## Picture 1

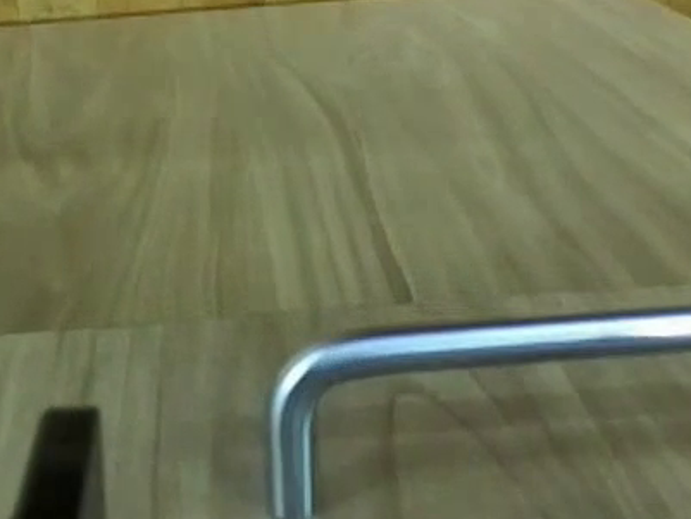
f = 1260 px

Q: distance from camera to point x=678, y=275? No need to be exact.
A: around 41 cm
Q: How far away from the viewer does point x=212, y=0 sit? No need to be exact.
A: around 86 cm
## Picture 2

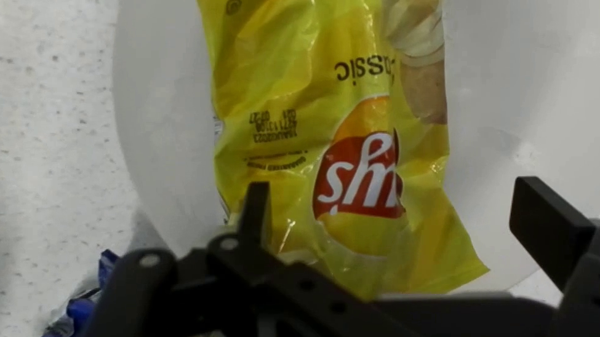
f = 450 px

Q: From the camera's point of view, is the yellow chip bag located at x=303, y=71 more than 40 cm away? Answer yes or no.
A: no
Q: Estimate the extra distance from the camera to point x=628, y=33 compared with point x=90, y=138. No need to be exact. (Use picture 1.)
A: around 15 cm
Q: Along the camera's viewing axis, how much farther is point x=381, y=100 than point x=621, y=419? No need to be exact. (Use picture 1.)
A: around 36 cm
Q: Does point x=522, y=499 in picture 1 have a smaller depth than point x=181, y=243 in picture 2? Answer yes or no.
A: yes
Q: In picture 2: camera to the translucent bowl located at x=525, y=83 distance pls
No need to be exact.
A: around 25 cm
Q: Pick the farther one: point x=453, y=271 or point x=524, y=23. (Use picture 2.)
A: point x=524, y=23
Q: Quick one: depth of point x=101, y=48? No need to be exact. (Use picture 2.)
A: around 19 cm
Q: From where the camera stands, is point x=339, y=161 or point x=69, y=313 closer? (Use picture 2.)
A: point x=339, y=161
